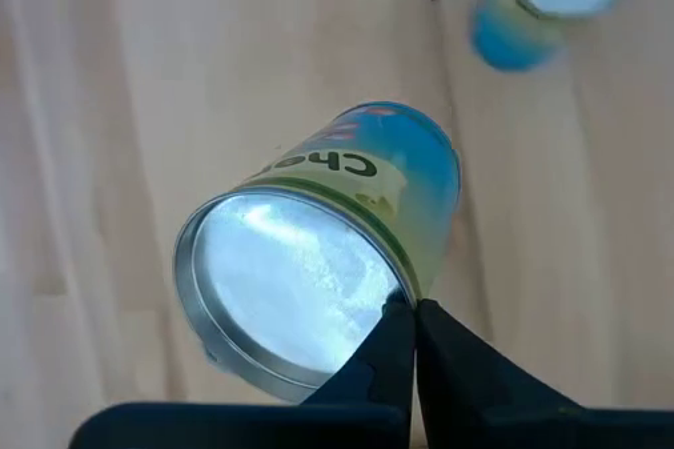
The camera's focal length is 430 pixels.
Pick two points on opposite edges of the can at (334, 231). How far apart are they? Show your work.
Actual size ≈ 10.7 cm
Edge pixels: (204, 344), (445, 137)
Size in the image = √((445 − 204)² + (344 − 137)²) = 318 px
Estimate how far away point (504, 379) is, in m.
0.07
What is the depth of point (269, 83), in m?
0.37
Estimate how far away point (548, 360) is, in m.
0.34
